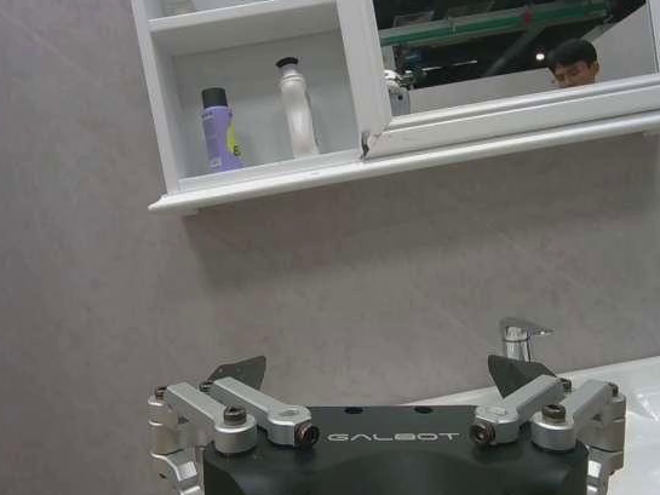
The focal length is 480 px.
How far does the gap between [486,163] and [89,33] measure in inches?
25.78

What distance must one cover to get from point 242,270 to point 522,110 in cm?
47.6

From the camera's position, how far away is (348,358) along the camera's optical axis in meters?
0.77

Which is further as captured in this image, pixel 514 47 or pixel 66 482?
pixel 66 482

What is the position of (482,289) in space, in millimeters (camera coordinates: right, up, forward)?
(248, -69, 761)

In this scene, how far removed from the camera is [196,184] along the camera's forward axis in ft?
2.18

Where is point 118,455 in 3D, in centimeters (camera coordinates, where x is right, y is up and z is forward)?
(-34.5, -34.0, 78.4)

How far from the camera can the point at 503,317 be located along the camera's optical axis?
76.2 centimetres

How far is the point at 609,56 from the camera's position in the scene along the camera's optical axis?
0.67 metres

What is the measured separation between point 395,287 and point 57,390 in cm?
57.0

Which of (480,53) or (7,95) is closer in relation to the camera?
(480,53)

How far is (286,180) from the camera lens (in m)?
0.64

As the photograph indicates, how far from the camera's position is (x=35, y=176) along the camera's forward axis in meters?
0.77

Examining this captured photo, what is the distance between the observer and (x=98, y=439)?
784mm

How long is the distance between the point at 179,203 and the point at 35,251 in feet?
1.01

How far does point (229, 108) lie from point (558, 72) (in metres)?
0.48

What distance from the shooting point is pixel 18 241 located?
0.78 meters

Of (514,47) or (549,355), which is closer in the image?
(514,47)

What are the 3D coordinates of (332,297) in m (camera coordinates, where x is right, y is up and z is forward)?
(0.005, -0.080, 0.765)

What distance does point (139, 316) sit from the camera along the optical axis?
774mm

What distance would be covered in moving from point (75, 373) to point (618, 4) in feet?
3.27
